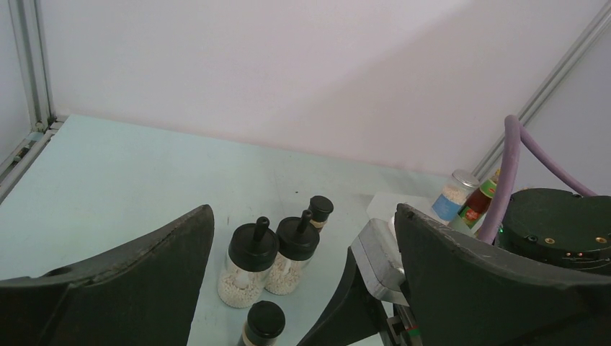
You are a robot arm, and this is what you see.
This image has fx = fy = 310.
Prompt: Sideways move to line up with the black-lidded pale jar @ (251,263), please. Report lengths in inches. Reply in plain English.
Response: For the fingers to line up with the black-lidded pale jar @ (251,263), the hand should shift 2.6 inches to the left.

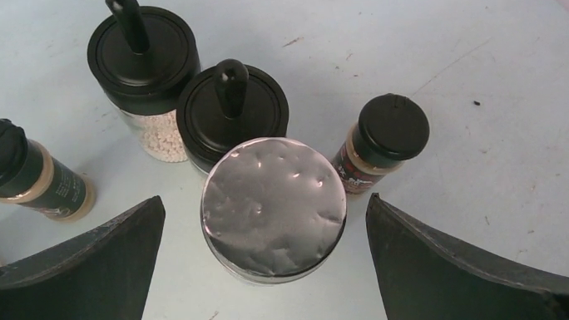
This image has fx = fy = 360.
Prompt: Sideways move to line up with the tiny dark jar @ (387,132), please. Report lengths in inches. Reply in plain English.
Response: For the fingers to line up with the tiny dark jar @ (387,132), the hand should shift 2.7 inches to the right.

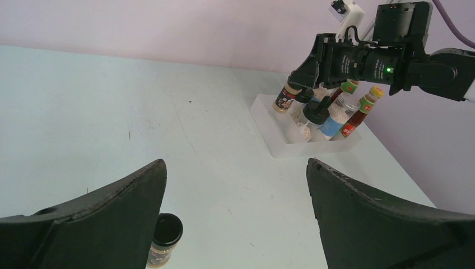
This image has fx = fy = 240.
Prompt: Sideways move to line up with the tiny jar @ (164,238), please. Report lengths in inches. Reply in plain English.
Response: For the fingers to line up with the tiny jar @ (164,238), the hand should shift 3.4 inches to the left.

